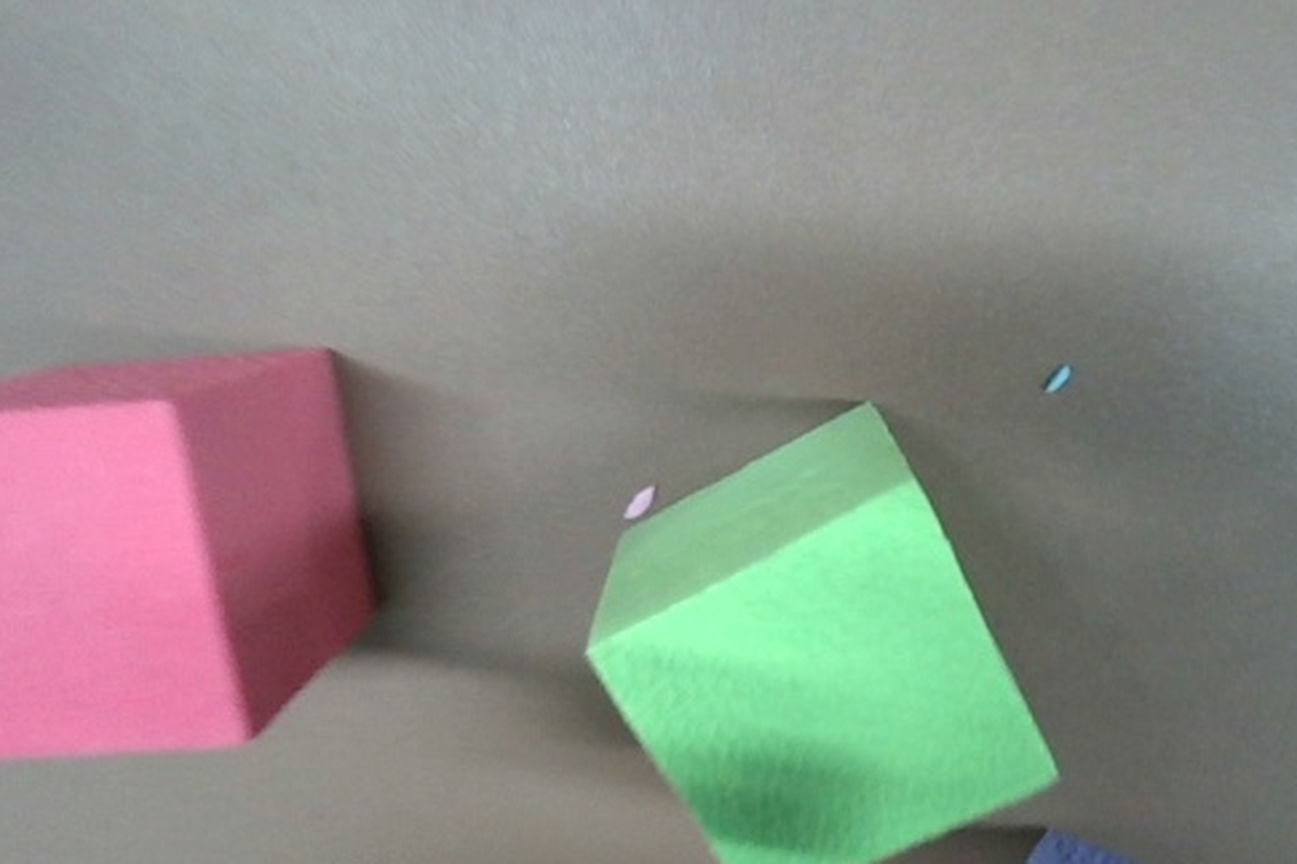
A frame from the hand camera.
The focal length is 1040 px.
* **breadth of the green block at x=827, y=664 (centimeters):** 5.9
* **the green block at x=827, y=664 camera distance (centimeters):** 16.9
* **distance from the green block at x=827, y=664 to the red block at x=132, y=555 (centimeters):** 11.1
